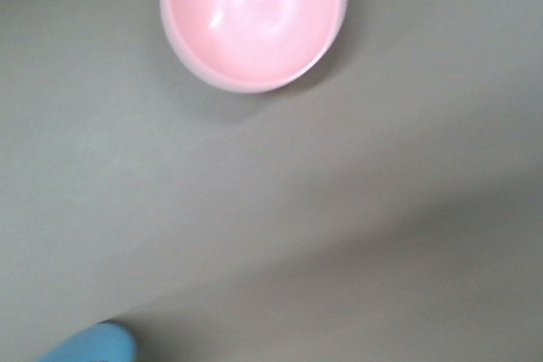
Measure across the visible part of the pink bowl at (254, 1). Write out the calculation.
Physical size ≈ 13.7 cm
Edges: (161, 12), (345, 12)
Size in the image = 345 − 161 = 184 px
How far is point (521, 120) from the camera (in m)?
0.390
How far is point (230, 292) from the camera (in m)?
0.430
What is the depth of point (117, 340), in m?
0.414
